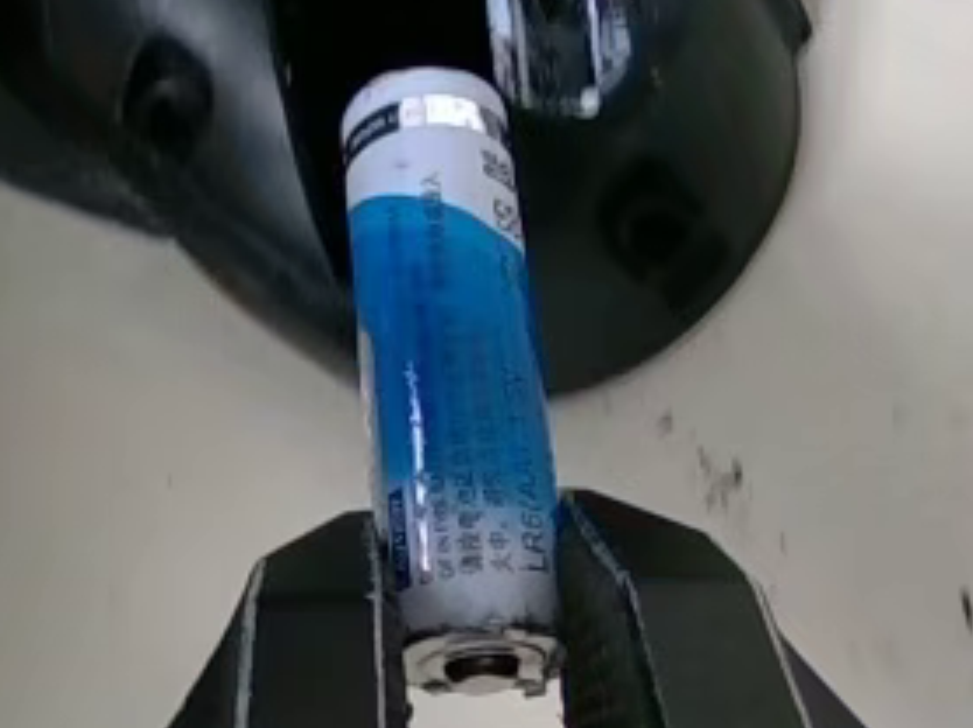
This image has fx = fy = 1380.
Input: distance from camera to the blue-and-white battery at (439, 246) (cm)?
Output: From where the picture was taken, the blue-and-white battery at (439, 246) is about 11 cm away.
